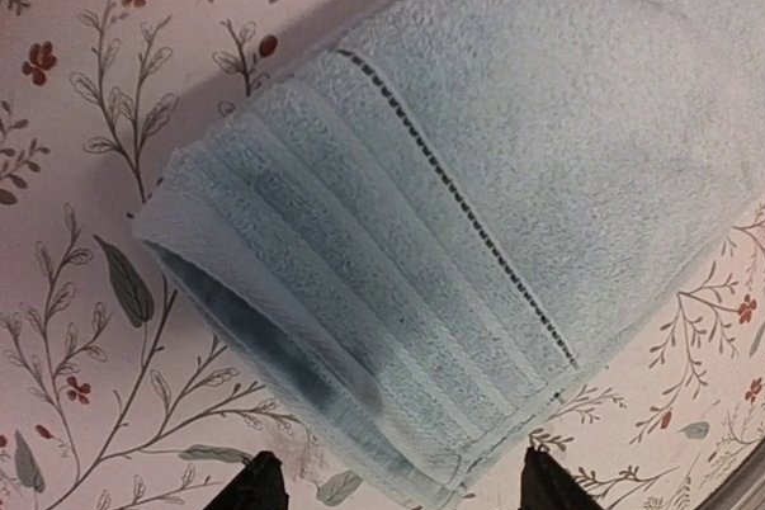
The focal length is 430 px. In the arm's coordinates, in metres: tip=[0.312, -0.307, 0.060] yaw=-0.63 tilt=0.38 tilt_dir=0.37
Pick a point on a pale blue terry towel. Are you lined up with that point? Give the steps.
Pale blue terry towel: at (435, 226)
Where the gripper would land: (376, 398)
Error right in the picture: about 0.019 m
Error up in the picture: about 0.055 m
Picture right, in the arm's axes = (cos(yaw), sin(yaw)) = (cos(-0.63), sin(-0.63)) = (0.808, -0.589)
Picture up, in the arm's axes = (-sin(yaw), cos(yaw)) = (0.589, 0.808)
Move = error right * picture right + error up * picture up = 0.019 * (0.808, -0.589) + 0.055 * (0.589, 0.808) = (0.048, 0.033) m
Goal = tip + move = (0.312, -0.307) + (0.048, 0.033) = (0.360, -0.274) m
Length of the move = sqrt(0.048^2 + 0.033^2) = 0.058 m
Lined up (within 0.02 m)? 0.058 >= 0.02, so no
